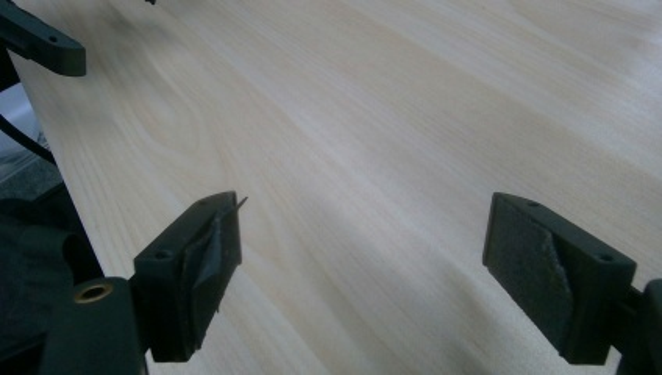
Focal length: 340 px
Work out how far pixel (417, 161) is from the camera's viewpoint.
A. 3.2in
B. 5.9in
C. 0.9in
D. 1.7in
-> B
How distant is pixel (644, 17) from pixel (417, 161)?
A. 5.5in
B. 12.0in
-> A
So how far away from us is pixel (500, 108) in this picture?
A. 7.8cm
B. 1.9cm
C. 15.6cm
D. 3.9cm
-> C
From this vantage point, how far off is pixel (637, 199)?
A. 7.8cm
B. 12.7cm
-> B
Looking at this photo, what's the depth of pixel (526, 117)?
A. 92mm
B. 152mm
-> B
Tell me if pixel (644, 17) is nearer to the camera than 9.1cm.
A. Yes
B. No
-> B
